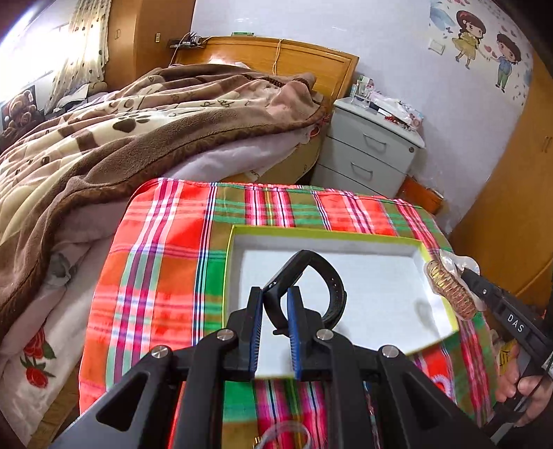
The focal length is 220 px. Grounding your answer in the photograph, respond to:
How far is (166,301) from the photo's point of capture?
18.1 cm

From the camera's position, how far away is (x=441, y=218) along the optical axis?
44.73 inches

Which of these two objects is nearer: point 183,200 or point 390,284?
point 390,284

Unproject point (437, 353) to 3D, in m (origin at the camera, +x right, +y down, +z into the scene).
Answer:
(0.212, 0.163, 0.182)

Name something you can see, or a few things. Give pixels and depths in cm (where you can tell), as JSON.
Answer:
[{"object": "bagged bracelet", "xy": [451, 291]}, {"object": "clear ring", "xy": [284, 439]}, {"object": "brown blanket", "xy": [102, 137], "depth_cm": 45.2}, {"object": "black wristband", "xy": [326, 277]}]

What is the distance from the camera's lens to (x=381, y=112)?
803 millimetres

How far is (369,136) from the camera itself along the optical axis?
763 millimetres

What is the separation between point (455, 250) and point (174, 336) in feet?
5.043

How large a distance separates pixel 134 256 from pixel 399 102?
1.277 metres

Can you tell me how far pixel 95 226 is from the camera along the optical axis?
281mm

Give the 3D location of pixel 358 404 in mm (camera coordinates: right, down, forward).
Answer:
(22, 46, 38)

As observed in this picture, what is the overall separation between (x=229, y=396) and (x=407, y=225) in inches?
15.20

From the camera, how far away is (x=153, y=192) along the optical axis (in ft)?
0.903

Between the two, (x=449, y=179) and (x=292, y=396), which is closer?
(x=292, y=396)

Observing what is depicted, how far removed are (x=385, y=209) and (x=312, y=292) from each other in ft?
0.791

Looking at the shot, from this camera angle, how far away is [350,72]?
0.916 m

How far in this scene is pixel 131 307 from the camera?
0.540ft

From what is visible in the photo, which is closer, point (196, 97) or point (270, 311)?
point (270, 311)
